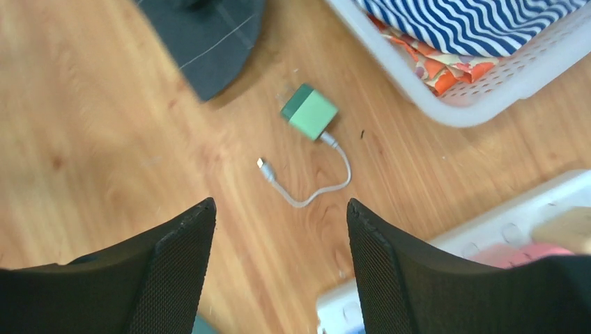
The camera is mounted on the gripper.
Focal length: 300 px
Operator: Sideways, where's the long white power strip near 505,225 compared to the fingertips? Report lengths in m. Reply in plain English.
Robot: 0.206 m right, approximately.
